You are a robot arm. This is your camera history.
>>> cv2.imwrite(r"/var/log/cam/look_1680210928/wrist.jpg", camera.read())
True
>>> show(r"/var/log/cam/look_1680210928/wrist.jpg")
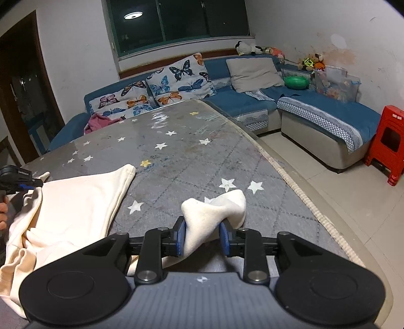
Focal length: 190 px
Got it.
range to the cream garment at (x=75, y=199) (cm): 26.6
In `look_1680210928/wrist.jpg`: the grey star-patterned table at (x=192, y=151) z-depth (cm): 33.2
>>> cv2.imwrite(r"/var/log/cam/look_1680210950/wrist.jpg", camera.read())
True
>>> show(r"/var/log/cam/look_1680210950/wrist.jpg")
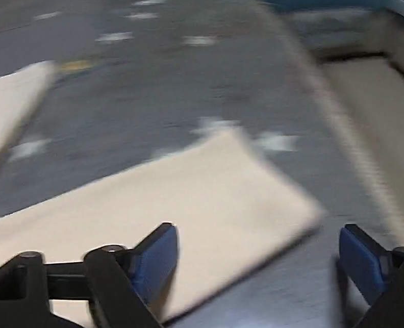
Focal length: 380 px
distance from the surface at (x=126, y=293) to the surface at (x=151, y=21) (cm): 35.2
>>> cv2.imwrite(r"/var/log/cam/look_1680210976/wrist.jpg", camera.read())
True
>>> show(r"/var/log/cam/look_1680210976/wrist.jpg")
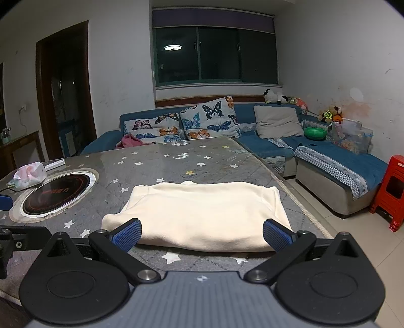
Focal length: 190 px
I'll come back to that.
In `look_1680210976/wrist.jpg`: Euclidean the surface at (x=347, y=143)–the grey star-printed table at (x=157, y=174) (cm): 183.8
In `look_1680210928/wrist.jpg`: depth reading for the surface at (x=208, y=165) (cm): 28.9
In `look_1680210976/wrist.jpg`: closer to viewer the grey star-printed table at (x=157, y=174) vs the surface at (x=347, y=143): grey star-printed table at (x=157, y=174)
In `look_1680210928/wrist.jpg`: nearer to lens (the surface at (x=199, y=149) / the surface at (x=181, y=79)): surface at (x=199, y=149)
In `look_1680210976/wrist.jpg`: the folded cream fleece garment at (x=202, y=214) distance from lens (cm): 26.9
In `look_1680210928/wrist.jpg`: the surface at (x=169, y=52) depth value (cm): 203.5
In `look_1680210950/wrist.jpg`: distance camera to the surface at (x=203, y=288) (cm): 15.7
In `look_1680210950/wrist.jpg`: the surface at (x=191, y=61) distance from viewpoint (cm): 30.8
